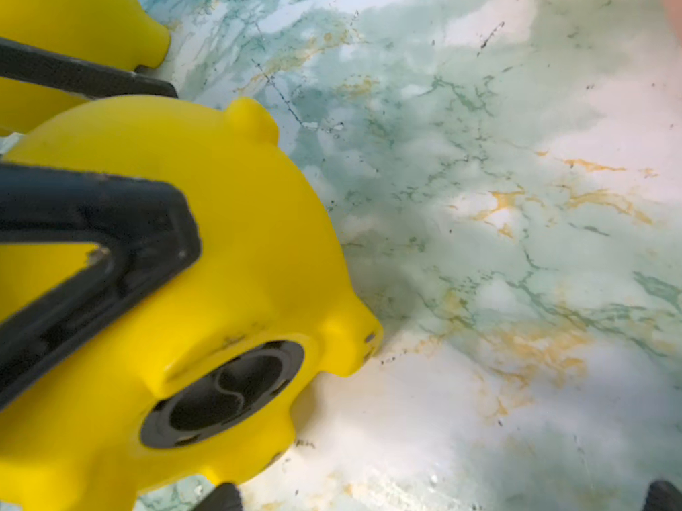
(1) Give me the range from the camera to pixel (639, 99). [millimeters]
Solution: 125 mm
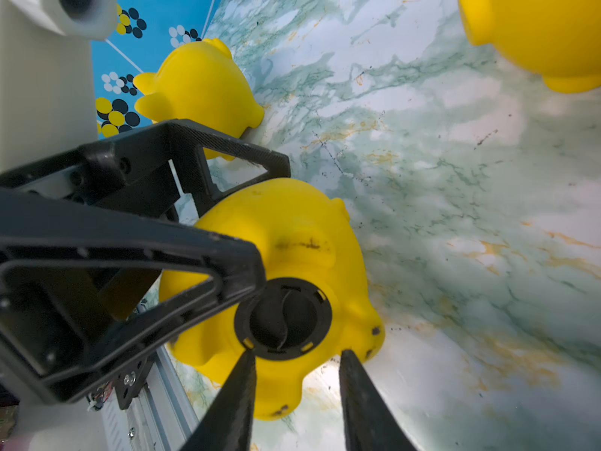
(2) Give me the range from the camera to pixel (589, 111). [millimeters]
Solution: 133 mm
